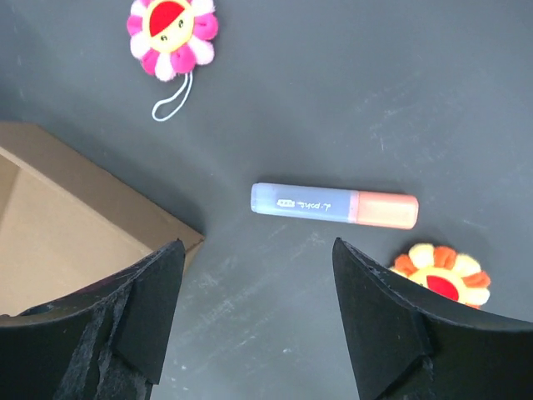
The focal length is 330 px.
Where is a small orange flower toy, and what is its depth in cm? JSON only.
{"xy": [454, 275], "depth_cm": 21.9}
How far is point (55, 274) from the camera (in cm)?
30.8
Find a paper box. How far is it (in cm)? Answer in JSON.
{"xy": [75, 225], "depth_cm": 29.3}
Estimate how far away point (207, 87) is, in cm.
24.6
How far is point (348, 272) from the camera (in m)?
0.125
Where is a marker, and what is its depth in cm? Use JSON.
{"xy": [387, 210], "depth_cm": 22.4}
